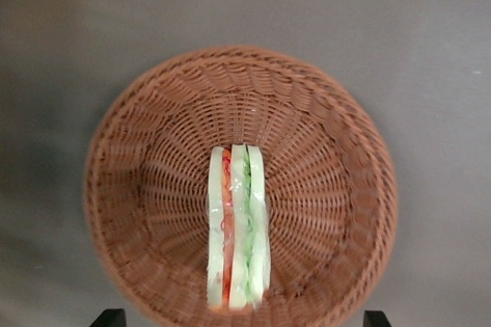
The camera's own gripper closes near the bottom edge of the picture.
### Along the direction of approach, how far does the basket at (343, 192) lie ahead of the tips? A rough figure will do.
To be level with the basket at (343, 192), the gripper must still advance 24 cm.

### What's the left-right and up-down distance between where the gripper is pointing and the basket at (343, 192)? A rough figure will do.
Depth aside, aligning with the basket at (343, 192) needs a move of 8 cm to the right and 1 cm up.

